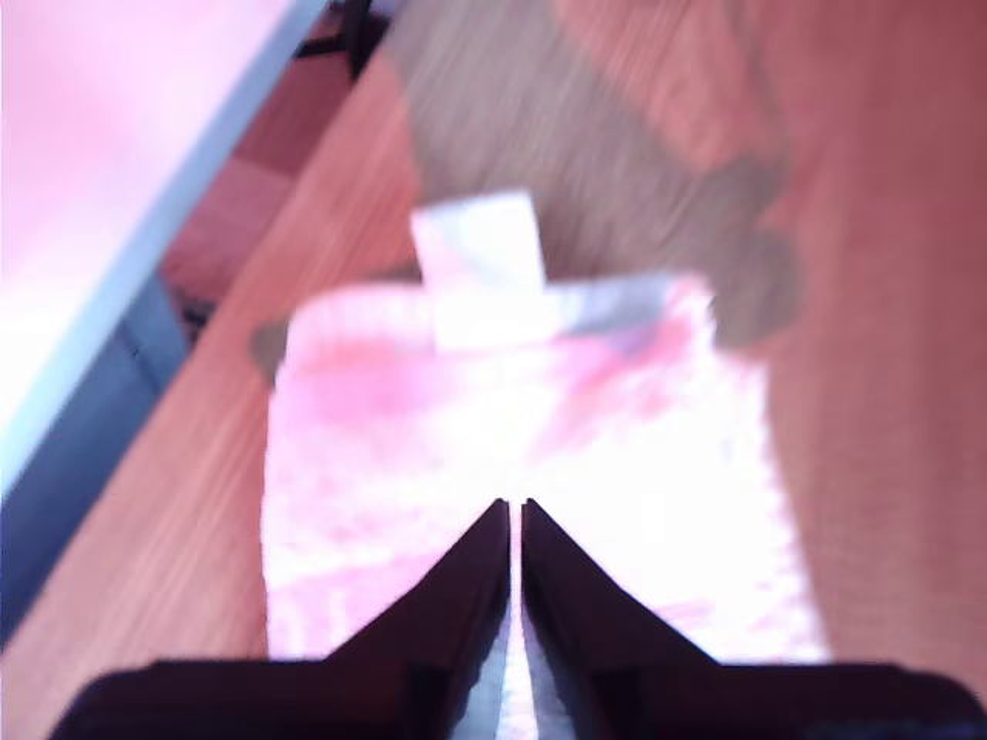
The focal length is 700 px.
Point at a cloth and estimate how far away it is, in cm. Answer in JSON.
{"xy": [423, 407], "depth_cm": 19.9}
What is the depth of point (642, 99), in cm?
26.2
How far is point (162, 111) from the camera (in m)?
0.247
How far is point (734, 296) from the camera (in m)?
0.230
